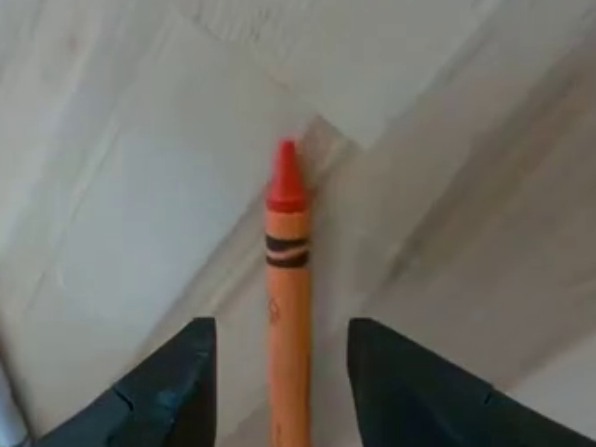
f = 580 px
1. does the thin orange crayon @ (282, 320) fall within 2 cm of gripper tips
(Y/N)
Y.
